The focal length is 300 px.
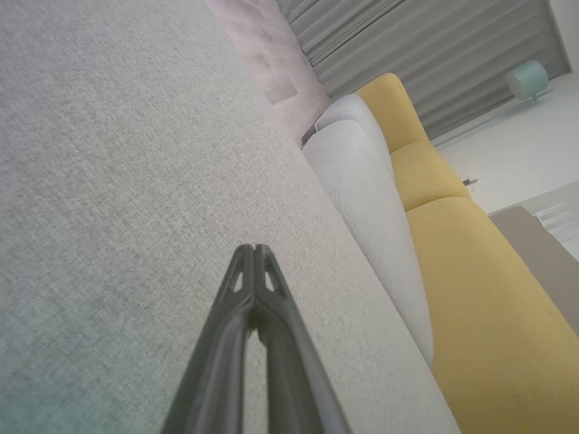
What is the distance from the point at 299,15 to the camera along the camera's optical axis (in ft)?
10.108

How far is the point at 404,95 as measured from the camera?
2576 mm

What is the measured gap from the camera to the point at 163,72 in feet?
0.656

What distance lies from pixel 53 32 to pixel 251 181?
0.150m

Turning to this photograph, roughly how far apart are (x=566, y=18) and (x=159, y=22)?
383.2 cm

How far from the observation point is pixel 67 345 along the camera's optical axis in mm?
94

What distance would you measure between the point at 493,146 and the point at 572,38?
1356mm

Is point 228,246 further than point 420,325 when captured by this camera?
No

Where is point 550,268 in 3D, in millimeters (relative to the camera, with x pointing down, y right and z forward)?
(214, 1071, 1301)

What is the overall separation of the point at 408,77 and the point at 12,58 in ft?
11.671

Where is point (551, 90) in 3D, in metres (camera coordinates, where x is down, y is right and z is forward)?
(-1.125, 2.313, 2.832)

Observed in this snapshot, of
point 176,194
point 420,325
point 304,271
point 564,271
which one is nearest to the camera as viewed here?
point 176,194

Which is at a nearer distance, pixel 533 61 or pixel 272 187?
pixel 272 187

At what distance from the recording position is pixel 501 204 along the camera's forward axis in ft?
6.012

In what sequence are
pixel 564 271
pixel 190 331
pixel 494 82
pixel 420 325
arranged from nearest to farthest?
pixel 190 331 → pixel 420 325 → pixel 564 271 → pixel 494 82

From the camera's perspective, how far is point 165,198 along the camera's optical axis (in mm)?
155

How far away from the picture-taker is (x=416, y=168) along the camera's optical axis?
2.105m

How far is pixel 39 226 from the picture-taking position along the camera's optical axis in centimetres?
10.0

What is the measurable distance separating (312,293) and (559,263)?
1.523 metres

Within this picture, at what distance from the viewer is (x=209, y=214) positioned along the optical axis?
0.587 ft

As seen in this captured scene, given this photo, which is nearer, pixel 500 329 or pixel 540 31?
pixel 500 329

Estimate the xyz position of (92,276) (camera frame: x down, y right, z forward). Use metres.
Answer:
(0.024, -0.080, 0.109)

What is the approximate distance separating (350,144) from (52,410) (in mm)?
1090
